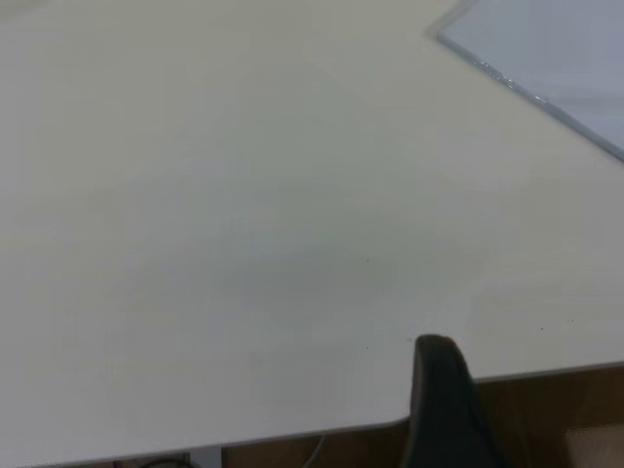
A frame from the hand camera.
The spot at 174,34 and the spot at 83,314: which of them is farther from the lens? The spot at 174,34
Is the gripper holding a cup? No, there's no cup in view.
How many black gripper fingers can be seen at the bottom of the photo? There is one black gripper finger in view.
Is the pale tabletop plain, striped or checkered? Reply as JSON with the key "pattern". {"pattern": "plain"}
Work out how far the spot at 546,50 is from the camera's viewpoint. 60.0 centimeters
